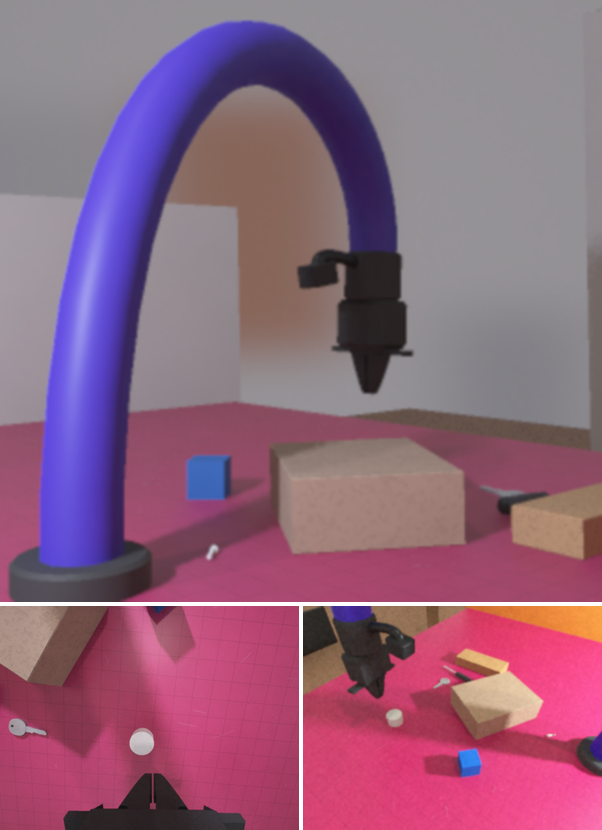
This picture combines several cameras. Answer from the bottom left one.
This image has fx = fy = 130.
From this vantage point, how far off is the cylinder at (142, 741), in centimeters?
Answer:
17.7
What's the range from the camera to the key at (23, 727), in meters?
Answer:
0.193
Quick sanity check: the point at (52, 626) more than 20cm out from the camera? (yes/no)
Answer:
no
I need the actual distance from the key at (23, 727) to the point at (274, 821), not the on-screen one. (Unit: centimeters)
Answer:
43.9
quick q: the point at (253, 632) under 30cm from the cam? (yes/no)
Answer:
yes
